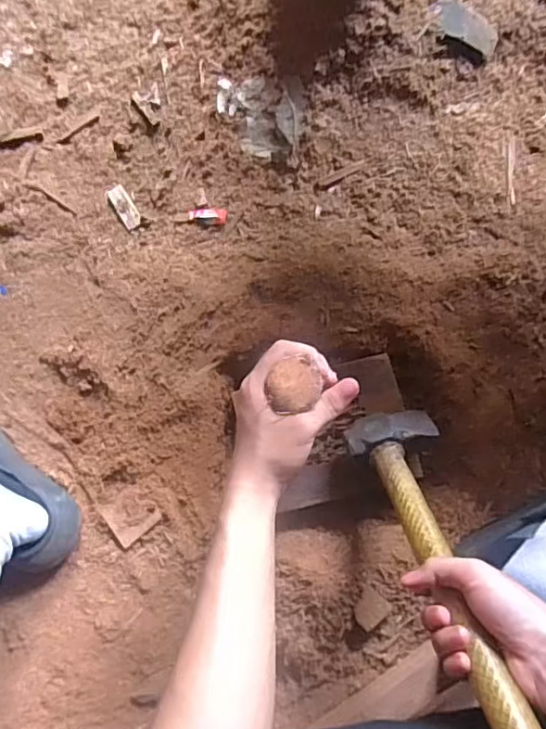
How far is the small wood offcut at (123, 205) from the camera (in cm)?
69.9
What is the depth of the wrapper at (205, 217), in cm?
66.9
